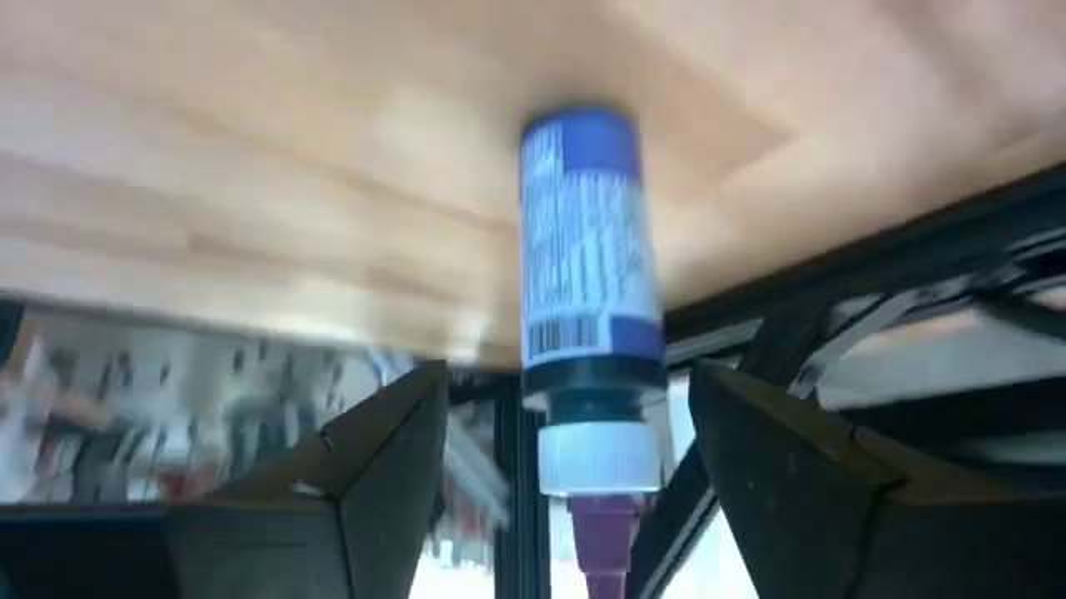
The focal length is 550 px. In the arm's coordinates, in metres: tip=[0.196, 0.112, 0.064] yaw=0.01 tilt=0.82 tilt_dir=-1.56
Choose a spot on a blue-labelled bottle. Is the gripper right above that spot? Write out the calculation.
Blue-labelled bottle: at (582, 235)
Going straight down, the gripper lands at: (570, 94)
Offset right in the picture ≈ 0.003 m
Offset up in the picture ≈ -0.010 m
Picture right, in the arm's axes = (cos(yaw), sin(yaw)) = (cos(0.01), sin(0.01)) = (1.000, 0.010)
Picture up, in the arm's axes = (-sin(yaw), cos(yaw)) = (-0.010, 1.000)
Move = offset right × picture right + offset up × picture up = 0.003 × (1.000, 0.010) + (-0.010) × (-0.010, 1.000) = (0.003, -0.010) m
Target = tip + move = (0.196, 0.112) + (0.003, -0.010) = (0.199, 0.102) m
Distance to move = √(0.003² + (-0.010)²) = 0.010 m
Lined up (within 0.02 m)? 0.010 < 0.02, so yes
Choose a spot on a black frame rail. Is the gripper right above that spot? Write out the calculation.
Black frame rail: at (866, 283)
Going straight down, the gripper lands at: (570, 94)
Offset right in the picture ≈ 0.125 m
Offset up in the picture ≈ -0.091 m
Picture right, in the arm's axes = (cos(yaw), sin(yaw)) = (cos(0.01), sin(0.01)) = (1.000, 0.010)
Picture up, in the arm's axes = (-sin(yaw), cos(yaw)) = (-0.010, 1.000)
Move = offset right × picture right + offset up × picture up = 0.125 × (1.000, 0.010) + (-0.091) × (-0.010, 1.000) = (0.126, -0.090) m
Target = tip + move = (0.196, 0.112) + (0.126, -0.090) = (0.322, 0.022) m
Distance to move = √(0.126² + (-0.090)²) = 0.155 m
Lined up (within 0.02 m)? 0.155 ≥ 0.02, so no
